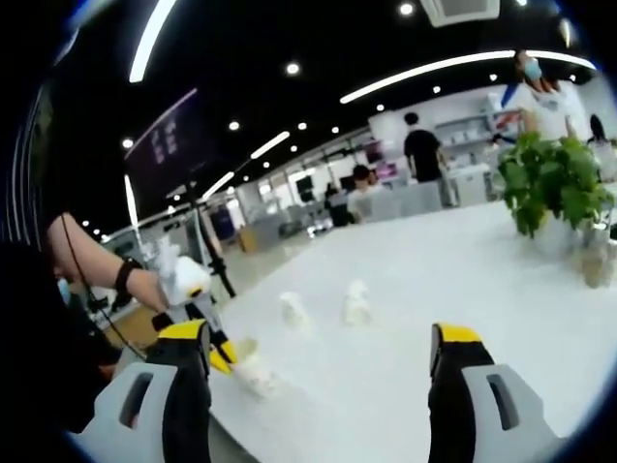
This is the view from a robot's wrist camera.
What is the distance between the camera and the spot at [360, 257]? approximately 774 mm
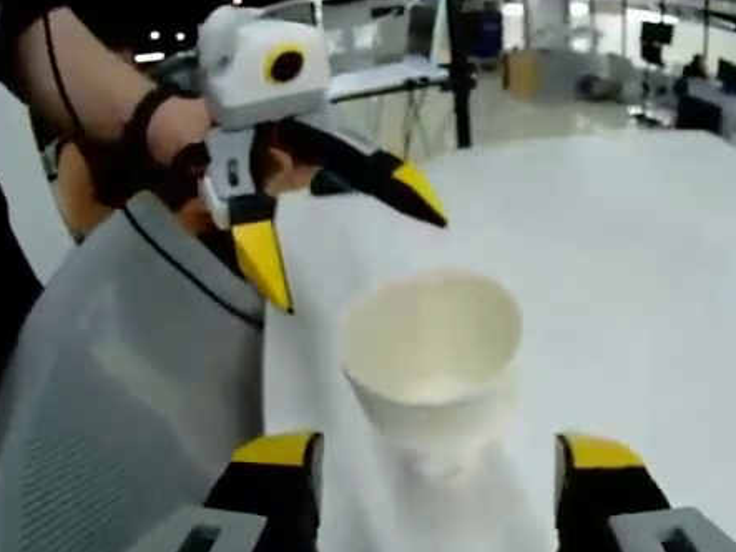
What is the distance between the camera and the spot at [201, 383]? approximately 244 mm
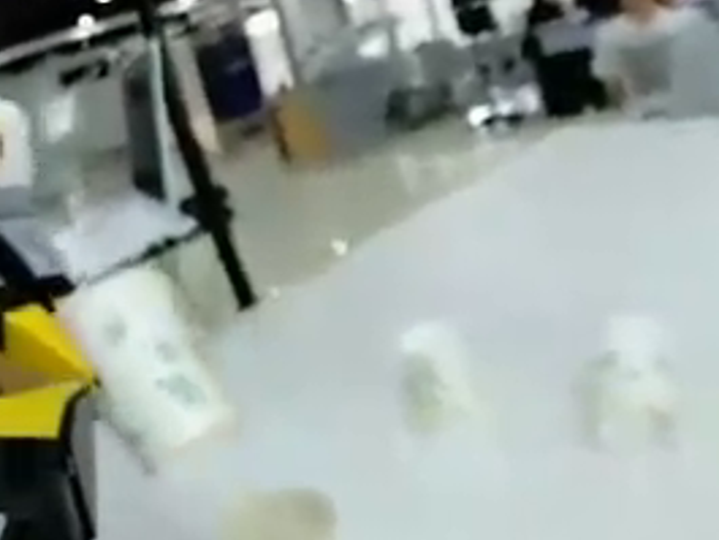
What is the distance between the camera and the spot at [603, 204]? approximately 779 mm
